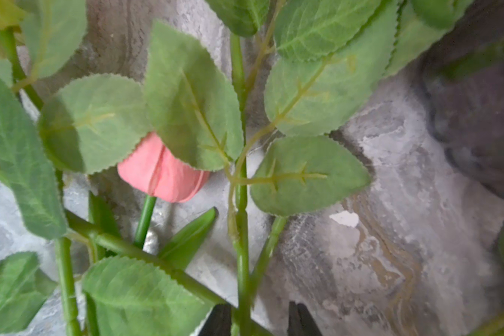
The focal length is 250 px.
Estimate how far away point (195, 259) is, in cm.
12.2
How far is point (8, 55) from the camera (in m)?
0.100
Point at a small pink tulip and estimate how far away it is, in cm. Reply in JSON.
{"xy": [152, 171], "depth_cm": 9.1}
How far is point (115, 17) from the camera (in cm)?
12.8
